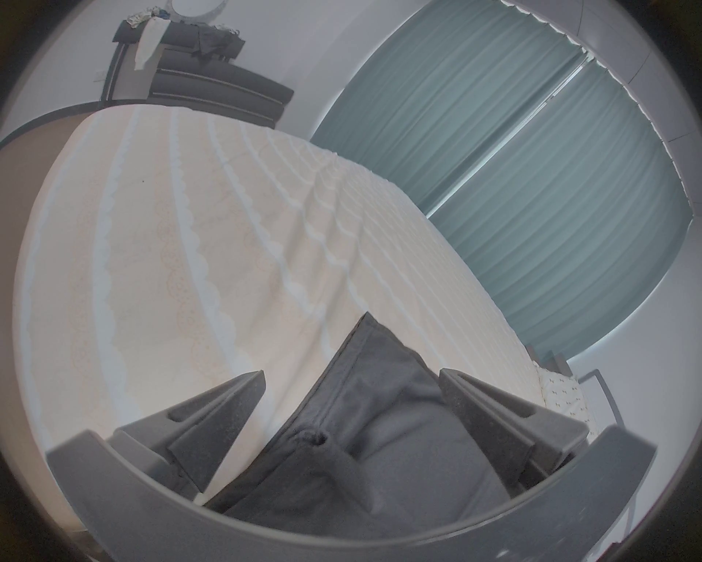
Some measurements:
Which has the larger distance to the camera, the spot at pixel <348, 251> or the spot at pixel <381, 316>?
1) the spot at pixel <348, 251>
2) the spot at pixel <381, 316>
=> 1)
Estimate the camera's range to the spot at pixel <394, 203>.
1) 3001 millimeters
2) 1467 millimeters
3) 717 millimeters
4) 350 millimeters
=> 3)
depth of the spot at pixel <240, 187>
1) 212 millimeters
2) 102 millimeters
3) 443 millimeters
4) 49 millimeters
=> 1)
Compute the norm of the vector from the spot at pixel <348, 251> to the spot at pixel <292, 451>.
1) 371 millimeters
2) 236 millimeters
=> 2)
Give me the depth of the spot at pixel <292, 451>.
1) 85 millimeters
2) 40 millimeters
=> 1)
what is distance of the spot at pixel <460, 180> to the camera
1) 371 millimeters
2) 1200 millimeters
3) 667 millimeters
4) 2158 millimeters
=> 2)
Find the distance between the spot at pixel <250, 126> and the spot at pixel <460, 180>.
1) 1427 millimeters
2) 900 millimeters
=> 1)
